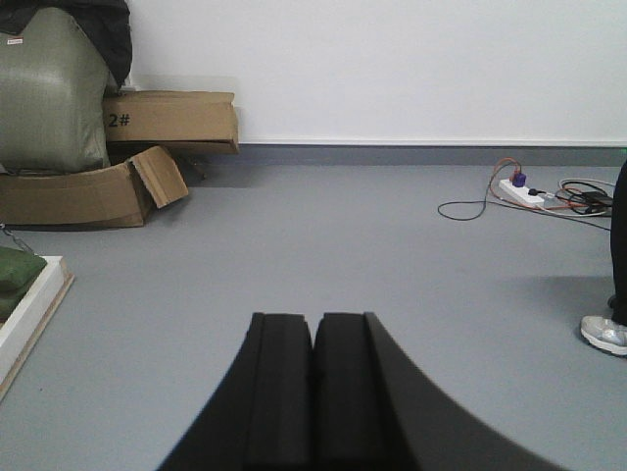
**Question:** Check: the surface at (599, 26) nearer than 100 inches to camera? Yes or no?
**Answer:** yes

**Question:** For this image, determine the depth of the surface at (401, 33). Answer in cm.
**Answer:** around 205.9 centimeters

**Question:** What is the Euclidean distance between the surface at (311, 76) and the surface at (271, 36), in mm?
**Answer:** around 235 millimeters

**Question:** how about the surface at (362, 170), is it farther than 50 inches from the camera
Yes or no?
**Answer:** yes

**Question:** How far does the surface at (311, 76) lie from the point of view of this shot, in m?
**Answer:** around 2.159 meters

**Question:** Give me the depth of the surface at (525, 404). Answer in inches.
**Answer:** around 47.8 inches

